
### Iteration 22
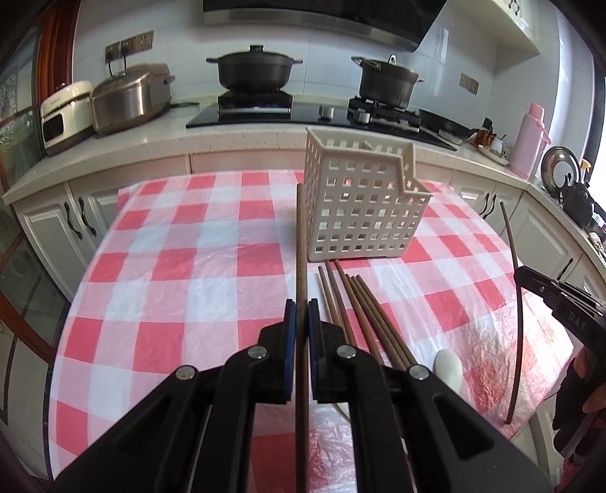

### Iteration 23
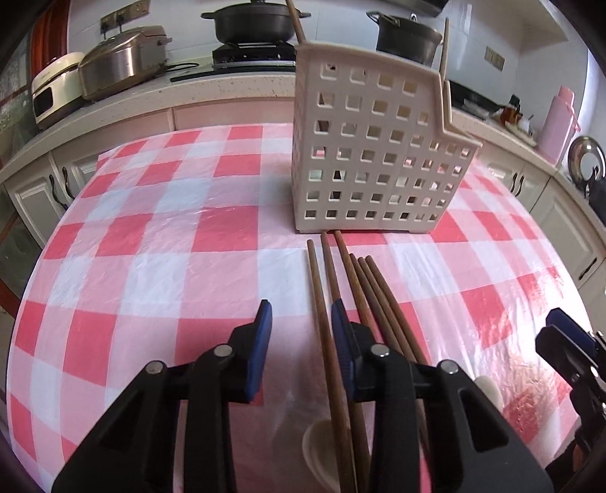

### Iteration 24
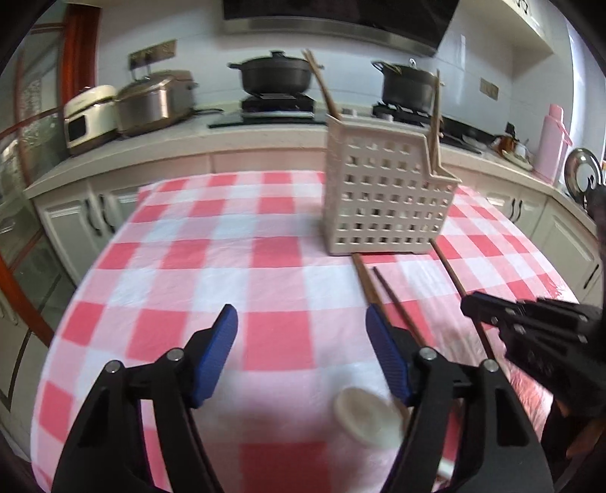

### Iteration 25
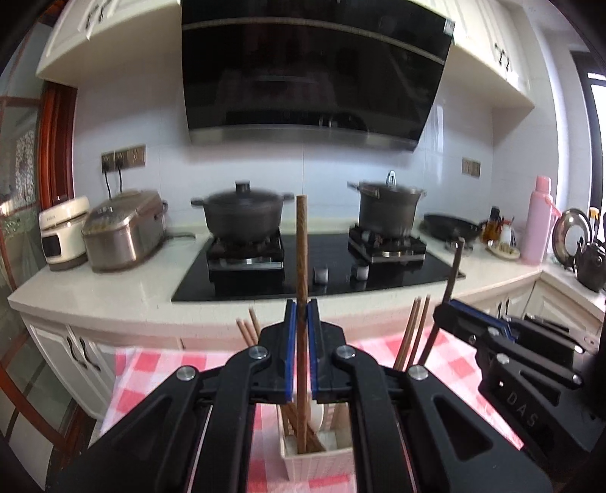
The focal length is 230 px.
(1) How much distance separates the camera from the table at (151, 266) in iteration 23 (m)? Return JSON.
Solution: {"estimate_m": 0.163}
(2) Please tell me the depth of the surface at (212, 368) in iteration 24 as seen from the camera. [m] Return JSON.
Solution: {"estimate_m": 0.076}
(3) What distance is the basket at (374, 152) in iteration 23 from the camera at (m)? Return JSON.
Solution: {"estimate_m": 0.142}
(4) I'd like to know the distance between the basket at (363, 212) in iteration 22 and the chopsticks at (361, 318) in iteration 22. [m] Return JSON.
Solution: {"estimate_m": 0.114}
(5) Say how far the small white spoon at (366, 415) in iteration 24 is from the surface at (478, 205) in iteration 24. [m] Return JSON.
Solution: {"estimate_m": 0.532}
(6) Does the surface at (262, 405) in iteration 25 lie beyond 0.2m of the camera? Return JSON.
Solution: {"estimate": true}
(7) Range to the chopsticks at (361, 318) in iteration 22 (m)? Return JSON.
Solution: {"estimate_m": 0.232}
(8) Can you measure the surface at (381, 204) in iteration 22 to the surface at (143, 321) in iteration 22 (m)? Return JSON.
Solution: {"estimate_m": 0.289}
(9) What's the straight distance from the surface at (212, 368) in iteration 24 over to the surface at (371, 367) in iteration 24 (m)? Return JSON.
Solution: {"estimate_m": 0.133}
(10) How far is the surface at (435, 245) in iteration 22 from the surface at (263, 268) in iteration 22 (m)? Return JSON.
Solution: {"estimate_m": 0.281}
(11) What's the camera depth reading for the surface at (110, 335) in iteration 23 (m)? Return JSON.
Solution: {"estimate_m": 0.119}
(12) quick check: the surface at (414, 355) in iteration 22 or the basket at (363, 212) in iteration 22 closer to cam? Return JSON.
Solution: {"estimate": "surface at (414, 355) in iteration 22"}
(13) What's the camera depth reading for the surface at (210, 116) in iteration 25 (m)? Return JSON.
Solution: {"estimate_m": 0.653}
